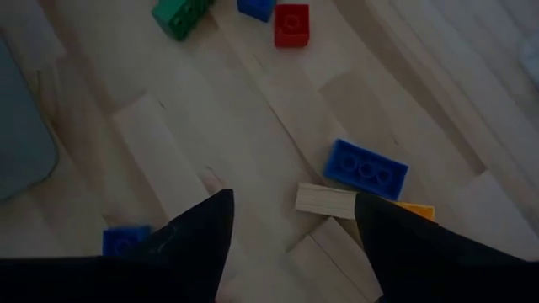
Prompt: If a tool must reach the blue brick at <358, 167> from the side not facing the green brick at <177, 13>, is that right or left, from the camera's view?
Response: right

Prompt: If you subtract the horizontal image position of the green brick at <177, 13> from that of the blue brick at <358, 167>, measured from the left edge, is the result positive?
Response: yes

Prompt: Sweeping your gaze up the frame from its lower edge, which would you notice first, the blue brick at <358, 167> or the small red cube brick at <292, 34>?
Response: the blue brick

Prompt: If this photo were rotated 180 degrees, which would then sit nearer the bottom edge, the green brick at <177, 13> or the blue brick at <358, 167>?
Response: the green brick

